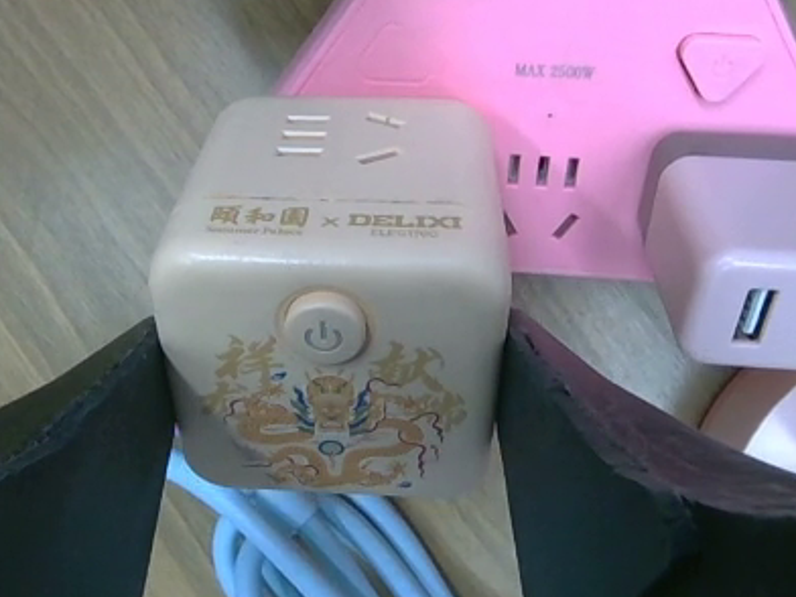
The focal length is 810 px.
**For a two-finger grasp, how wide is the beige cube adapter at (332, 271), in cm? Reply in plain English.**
Side to side, the width of the beige cube adapter at (332, 271) is about 5.5 centimeters.

